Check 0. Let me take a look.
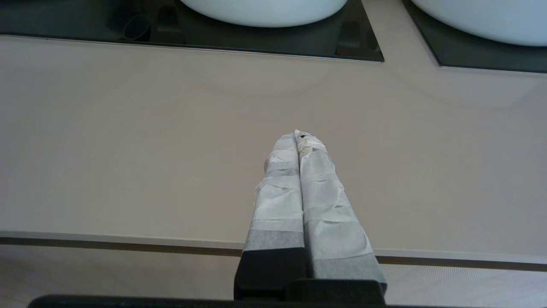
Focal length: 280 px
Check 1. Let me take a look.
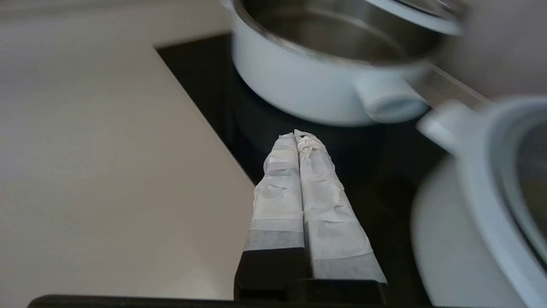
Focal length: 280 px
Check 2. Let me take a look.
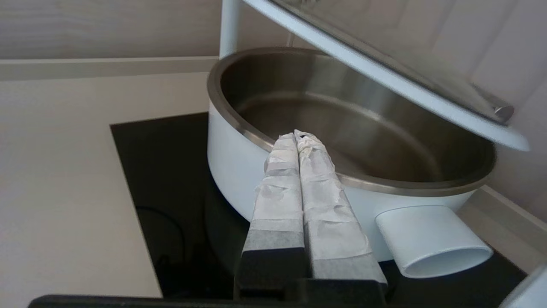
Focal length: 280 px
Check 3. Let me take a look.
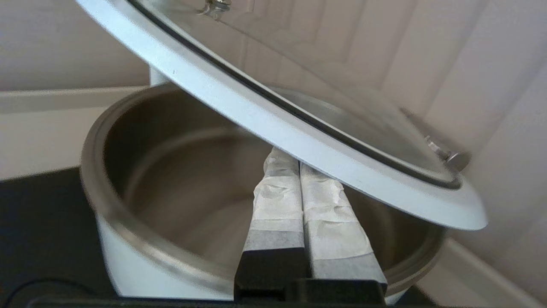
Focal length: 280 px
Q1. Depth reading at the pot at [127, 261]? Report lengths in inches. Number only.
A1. 6.7

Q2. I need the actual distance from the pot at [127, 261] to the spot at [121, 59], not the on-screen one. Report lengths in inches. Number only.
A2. 18.3

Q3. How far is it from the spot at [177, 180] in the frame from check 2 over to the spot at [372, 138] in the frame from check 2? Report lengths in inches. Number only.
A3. 11.8

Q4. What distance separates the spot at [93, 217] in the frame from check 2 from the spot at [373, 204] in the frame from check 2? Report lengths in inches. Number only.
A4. 10.1

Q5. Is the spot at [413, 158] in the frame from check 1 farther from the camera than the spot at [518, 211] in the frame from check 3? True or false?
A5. true

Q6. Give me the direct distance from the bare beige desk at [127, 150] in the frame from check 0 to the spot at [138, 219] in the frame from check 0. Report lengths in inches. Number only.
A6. 2.9

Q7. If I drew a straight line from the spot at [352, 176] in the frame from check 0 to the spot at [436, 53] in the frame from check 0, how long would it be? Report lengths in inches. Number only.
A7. 9.7

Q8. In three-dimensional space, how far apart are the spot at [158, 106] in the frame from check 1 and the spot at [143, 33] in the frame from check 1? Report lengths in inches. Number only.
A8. 8.5

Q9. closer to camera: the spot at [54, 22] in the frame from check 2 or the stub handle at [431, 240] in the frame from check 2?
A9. stub handle at [431, 240] in the frame from check 2

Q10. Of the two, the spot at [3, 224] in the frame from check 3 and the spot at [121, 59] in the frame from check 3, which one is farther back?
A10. spot at [121, 59] in the frame from check 3

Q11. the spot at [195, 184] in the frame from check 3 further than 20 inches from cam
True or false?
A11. false

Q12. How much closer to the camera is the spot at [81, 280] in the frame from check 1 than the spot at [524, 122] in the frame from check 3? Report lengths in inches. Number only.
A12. 1.7

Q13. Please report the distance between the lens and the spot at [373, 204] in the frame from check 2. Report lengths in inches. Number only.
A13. 8.6

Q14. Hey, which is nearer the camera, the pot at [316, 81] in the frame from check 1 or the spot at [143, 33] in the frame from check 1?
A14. pot at [316, 81] in the frame from check 1

